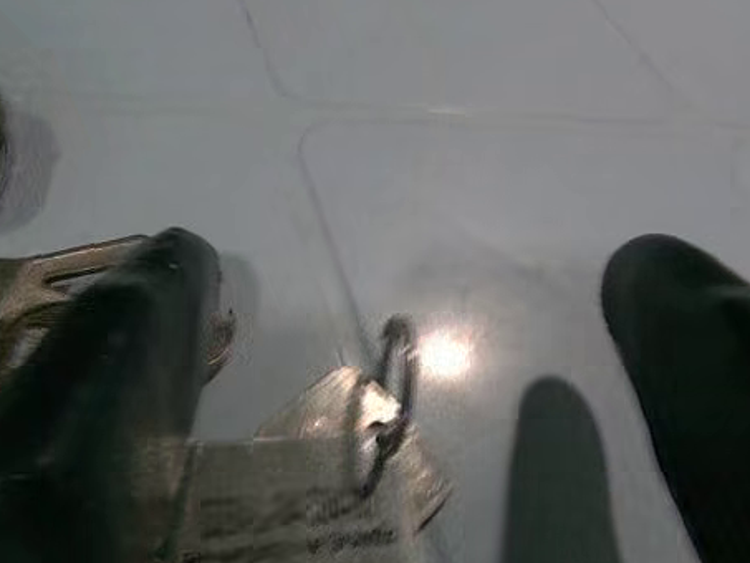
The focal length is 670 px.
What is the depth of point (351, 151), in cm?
13.8
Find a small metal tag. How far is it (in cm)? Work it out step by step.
Location: (277, 522)
Edges: (181, 526), (404, 509)
Size in pixels = √((404 - 181)² + (526 - 509)²) = 224 px
Physical size ≈ 3.0 cm
Depth = focal length · physical size / size in pixels = 670 · 3.0 / 224 = 9.0 cm
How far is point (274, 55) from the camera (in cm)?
15.3
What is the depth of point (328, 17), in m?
0.17
